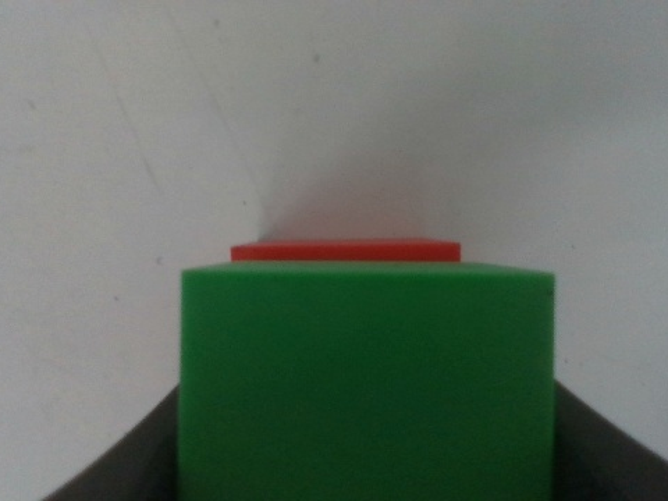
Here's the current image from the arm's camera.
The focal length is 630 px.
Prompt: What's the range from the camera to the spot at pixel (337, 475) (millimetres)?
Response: 89 millimetres

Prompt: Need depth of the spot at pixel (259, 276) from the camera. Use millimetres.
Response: 91 millimetres

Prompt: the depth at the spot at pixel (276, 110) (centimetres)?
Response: 18.7 centimetres

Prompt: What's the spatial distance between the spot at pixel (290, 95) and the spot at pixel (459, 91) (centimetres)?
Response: 5.1 centimetres

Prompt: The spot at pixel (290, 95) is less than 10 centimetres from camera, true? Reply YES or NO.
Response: NO

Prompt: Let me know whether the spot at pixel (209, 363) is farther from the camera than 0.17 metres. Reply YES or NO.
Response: NO

